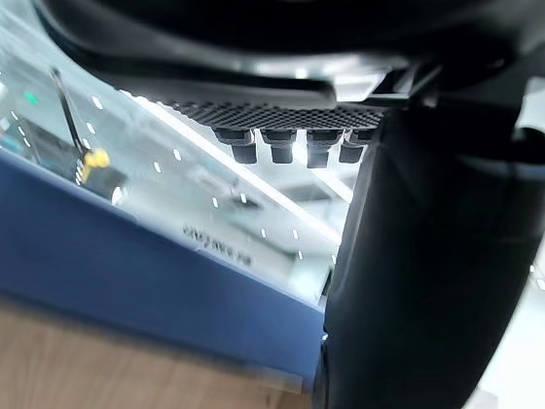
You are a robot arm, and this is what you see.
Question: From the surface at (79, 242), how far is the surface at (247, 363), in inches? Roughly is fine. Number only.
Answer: 4

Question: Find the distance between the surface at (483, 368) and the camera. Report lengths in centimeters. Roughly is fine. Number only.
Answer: 5

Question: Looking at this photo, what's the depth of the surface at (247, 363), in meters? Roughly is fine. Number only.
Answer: 0.18

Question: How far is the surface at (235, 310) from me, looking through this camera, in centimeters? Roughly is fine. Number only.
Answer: 17

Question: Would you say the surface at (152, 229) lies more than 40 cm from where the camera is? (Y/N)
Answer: N

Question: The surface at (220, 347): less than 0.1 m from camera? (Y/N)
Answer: N

